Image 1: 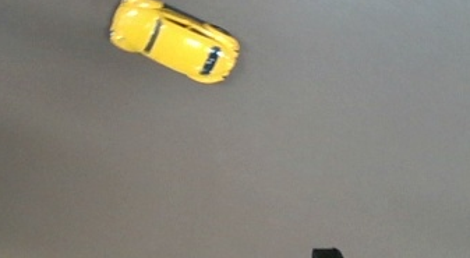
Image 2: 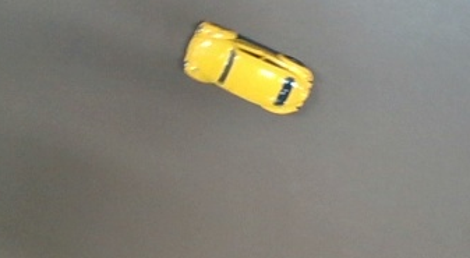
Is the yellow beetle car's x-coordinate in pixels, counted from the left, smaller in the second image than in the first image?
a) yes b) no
b) no
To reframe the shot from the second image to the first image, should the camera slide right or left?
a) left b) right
b) right
